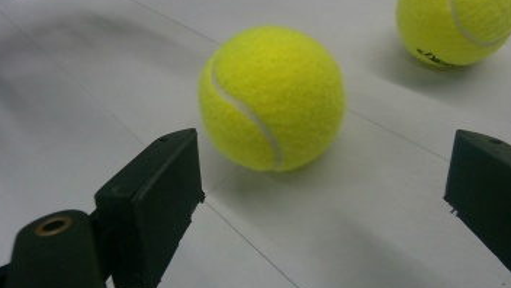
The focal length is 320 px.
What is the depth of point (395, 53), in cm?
21.8
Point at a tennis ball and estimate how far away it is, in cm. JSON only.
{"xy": [270, 88], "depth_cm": 12.0}
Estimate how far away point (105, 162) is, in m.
0.177
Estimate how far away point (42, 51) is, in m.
0.258
